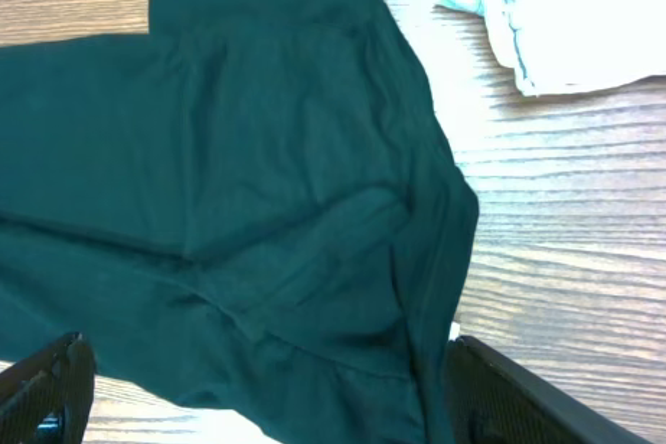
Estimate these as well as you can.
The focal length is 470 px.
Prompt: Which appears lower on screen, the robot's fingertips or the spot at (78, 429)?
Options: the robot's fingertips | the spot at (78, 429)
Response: the spot at (78, 429)

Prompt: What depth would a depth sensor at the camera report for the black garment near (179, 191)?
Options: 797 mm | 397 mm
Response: 397 mm

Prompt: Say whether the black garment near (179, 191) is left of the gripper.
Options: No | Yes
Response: Yes

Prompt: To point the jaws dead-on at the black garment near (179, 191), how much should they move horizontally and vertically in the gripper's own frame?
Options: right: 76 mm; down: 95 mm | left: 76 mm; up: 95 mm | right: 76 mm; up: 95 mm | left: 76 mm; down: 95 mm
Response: left: 76 mm; down: 95 mm

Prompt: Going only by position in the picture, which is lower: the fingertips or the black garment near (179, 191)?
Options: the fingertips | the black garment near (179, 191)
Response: the fingertips

